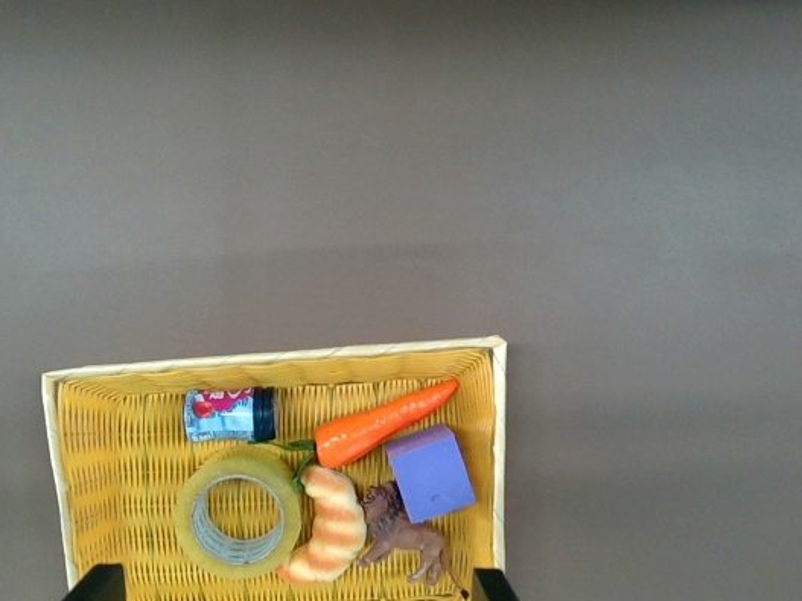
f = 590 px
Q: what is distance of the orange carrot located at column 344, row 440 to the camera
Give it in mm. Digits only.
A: 526
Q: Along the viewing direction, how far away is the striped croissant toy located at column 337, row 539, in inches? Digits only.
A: 21.1
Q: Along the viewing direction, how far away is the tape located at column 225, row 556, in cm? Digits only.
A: 53.4
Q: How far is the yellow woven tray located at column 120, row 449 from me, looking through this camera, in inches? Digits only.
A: 22.1
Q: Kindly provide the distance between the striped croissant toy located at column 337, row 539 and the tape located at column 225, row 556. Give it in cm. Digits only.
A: 10.2
